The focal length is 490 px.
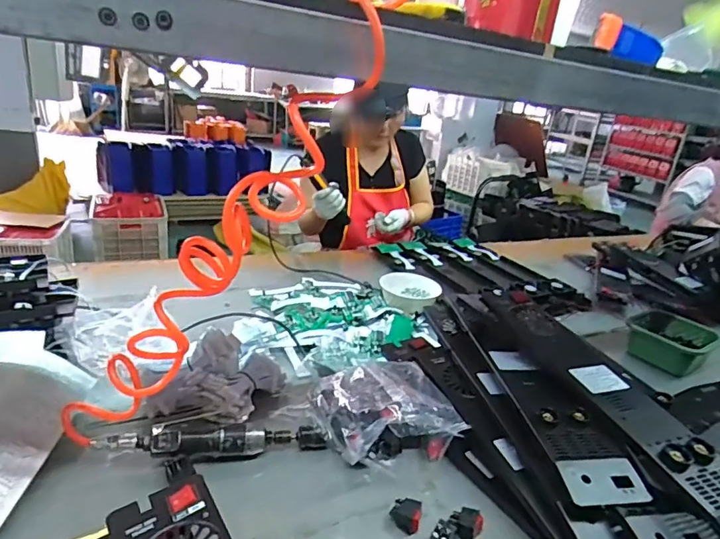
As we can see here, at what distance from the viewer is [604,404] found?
2.143ft

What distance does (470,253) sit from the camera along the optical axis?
1.567m

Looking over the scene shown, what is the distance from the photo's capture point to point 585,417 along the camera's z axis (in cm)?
64.3

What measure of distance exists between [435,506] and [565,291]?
833 mm

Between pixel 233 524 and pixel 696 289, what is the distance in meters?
1.366

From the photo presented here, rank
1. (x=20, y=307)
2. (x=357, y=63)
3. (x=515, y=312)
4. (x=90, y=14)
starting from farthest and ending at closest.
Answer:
1. (x=515, y=312)
2. (x=20, y=307)
3. (x=357, y=63)
4. (x=90, y=14)

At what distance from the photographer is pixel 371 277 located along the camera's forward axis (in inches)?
53.95

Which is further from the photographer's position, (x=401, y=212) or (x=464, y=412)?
(x=401, y=212)

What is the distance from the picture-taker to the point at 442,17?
1.624 ft

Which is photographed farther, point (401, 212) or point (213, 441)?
point (401, 212)

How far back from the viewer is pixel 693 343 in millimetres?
1065

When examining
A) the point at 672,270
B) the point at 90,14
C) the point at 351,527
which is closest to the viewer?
the point at 90,14

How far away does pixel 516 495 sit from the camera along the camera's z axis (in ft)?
1.955

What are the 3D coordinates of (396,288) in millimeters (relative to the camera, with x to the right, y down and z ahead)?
(89, 46, 1185)

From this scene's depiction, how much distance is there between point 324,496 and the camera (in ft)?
2.007

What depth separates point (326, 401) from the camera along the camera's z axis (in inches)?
27.27

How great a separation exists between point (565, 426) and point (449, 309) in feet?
1.160

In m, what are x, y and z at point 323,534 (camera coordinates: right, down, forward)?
(-0.041, 0.303, 0.560)

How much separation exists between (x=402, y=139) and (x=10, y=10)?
1423mm

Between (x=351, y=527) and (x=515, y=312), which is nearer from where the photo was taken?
(x=351, y=527)

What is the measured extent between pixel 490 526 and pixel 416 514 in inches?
3.60

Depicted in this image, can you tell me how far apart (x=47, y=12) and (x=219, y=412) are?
1.694ft

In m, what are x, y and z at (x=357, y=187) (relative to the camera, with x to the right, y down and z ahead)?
(-0.010, -0.269, 1.608)
